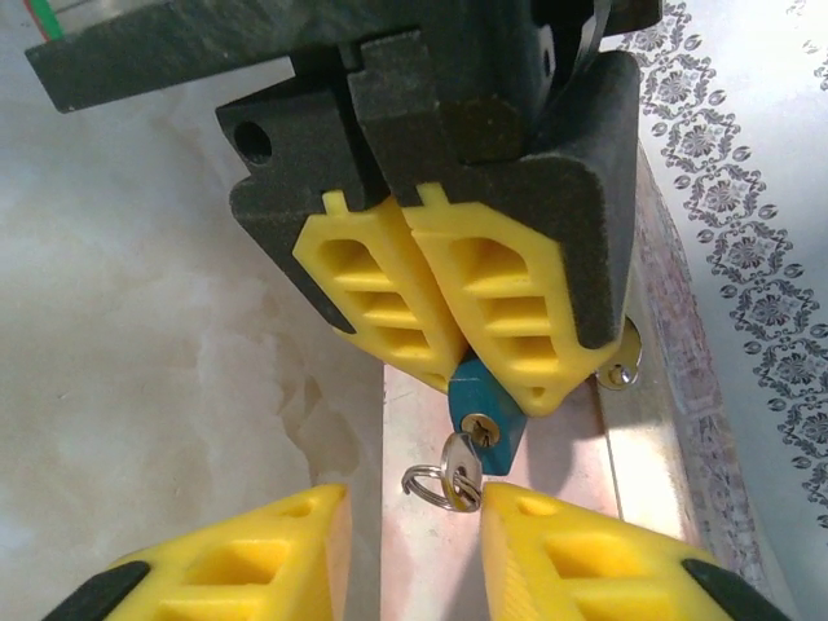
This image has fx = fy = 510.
| end effector tip to the key at pixel (x=462, y=463) distance (cm) | 1.2 |
| tool-frame planar end effector move to the padlock at pixel (x=479, y=400) (cm; use signs: + is right and up) | [1.2, 1.6] |
| TCP to the padlock at pixel (x=479, y=400) along tool axis (cm) | 1.2 |
